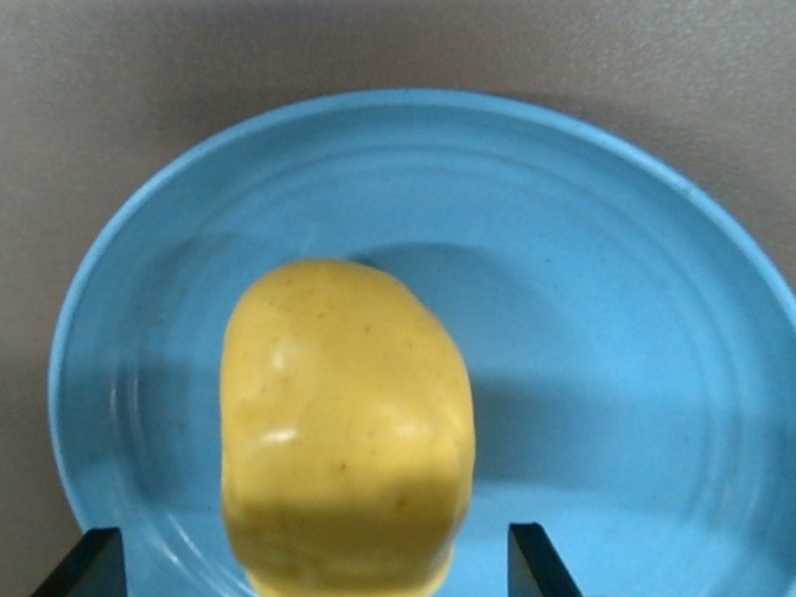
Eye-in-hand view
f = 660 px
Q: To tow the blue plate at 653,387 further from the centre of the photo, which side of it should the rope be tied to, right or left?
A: Right.
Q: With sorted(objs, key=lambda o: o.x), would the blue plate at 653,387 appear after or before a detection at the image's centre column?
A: After.
